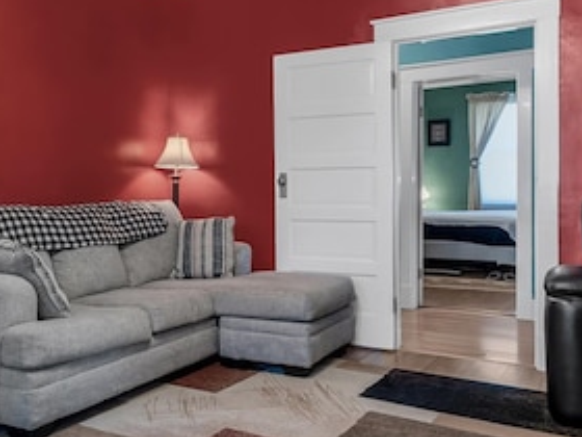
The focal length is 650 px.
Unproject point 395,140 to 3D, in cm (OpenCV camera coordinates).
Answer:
(65, -51, 439)

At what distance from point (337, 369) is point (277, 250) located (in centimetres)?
107

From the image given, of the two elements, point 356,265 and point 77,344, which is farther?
point 356,265

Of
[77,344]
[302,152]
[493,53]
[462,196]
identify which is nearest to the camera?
[77,344]

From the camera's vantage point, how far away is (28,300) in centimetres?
265

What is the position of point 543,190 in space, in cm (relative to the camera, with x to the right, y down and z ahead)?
(137, -17, 398)

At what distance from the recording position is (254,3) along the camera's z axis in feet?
15.5

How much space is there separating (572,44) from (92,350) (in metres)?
3.05

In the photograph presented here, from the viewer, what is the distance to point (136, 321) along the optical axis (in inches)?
120

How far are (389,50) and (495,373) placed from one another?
6.69 ft

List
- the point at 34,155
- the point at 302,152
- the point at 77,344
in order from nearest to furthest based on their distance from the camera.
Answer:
the point at 77,344
the point at 34,155
the point at 302,152

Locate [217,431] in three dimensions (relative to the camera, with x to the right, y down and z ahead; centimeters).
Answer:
(-33, 91, 283)

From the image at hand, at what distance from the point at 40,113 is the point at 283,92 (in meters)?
1.70

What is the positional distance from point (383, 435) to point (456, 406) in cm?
60

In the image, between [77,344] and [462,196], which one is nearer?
[77,344]

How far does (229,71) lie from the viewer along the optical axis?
4.83 meters

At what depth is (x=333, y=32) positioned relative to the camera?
14.7ft

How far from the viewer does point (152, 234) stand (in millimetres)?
4201

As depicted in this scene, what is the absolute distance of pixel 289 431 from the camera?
289cm

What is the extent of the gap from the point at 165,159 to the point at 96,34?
1.01 metres

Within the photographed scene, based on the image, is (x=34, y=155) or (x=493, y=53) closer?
(x=34, y=155)

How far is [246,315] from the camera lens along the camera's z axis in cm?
377

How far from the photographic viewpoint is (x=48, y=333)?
2.54 metres
